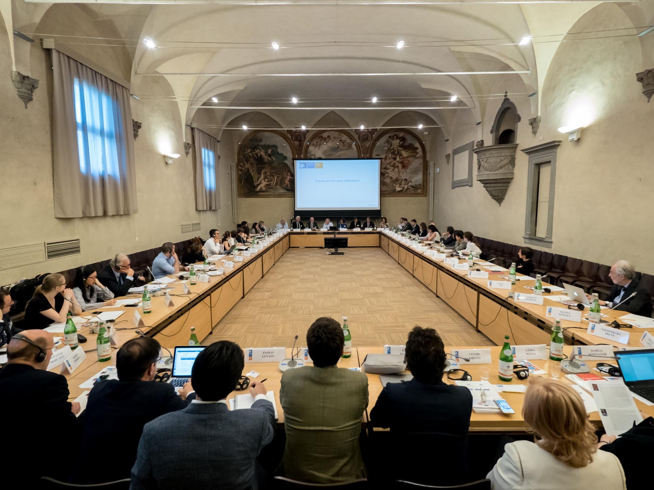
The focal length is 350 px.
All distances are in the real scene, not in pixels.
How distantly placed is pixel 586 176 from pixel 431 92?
790 centimetres

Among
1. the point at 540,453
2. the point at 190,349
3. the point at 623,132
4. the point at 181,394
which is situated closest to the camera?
the point at 540,453

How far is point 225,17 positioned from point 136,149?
356 centimetres

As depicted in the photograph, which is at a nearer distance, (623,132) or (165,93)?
(623,132)

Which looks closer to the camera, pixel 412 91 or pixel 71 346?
pixel 71 346

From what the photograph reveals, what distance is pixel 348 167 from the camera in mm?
16207

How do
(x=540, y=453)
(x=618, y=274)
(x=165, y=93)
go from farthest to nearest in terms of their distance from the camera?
(x=165, y=93)
(x=618, y=274)
(x=540, y=453)

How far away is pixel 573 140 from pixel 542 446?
7.44 meters

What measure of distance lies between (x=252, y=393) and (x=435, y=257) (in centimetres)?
579

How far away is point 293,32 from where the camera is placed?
8386mm

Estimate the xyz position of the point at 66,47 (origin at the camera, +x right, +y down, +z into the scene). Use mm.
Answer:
(-4317, -3274, 5882)

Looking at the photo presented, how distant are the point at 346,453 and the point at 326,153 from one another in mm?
16006

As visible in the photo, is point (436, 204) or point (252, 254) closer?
point (252, 254)

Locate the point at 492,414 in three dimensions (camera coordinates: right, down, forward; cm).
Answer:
(92, 94, 194)

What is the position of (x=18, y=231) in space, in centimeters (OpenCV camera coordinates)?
(-444, -19, 511)

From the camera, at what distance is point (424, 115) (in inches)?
634

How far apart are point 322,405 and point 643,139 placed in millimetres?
6573

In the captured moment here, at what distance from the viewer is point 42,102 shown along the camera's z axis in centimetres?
556

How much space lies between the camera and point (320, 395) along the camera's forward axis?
161cm

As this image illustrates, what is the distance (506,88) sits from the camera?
9.52 m

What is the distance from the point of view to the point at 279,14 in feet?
24.9

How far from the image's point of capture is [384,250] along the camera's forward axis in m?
13.2

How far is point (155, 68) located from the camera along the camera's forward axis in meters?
8.35
